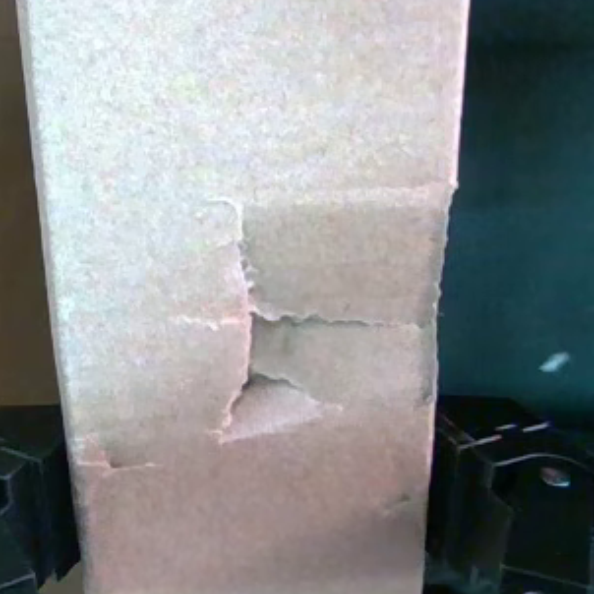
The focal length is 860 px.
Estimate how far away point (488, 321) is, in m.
0.39
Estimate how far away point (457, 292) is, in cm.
39.2
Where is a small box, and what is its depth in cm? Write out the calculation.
Pixel: (254, 351)
Opposite edges: (56, 355), (436, 317)
Size in the image = √((436 − 56)² + (355 − 317)²) = 382 px
Actual size ≈ 5.5 cm
Depth = focal length × actual size / size in the image = 860 × 5.5 / 382 = 12.4 cm
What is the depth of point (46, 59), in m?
0.11
